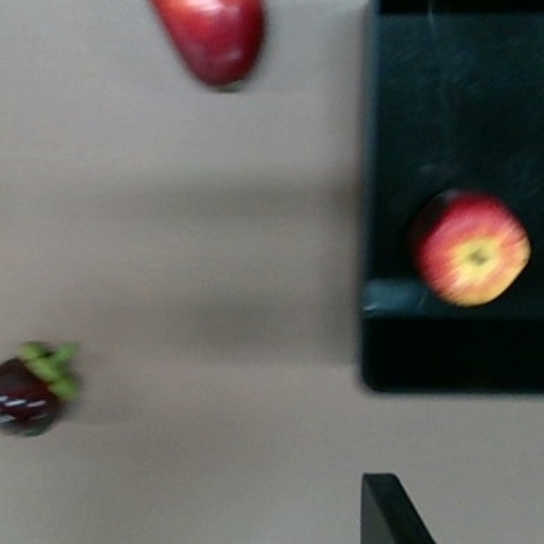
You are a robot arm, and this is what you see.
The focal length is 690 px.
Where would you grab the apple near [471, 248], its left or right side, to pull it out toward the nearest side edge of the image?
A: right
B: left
A
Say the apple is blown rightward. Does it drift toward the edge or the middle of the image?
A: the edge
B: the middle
A
